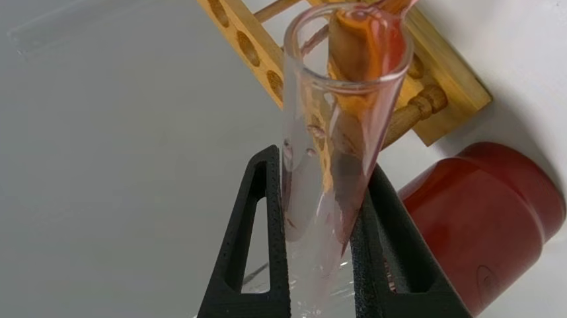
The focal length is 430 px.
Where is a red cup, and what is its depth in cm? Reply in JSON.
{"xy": [485, 205], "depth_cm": 21.8}
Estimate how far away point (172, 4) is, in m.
0.465
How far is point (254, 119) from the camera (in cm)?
44.4
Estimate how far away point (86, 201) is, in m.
0.414
